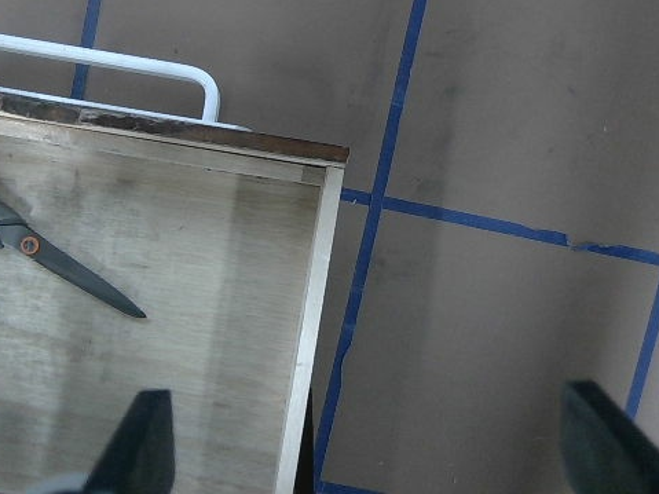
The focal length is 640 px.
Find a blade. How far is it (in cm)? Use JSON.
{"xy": [19, 238], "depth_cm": 37.8}
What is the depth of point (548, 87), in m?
0.490
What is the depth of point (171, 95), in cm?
49.0
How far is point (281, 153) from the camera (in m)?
0.328
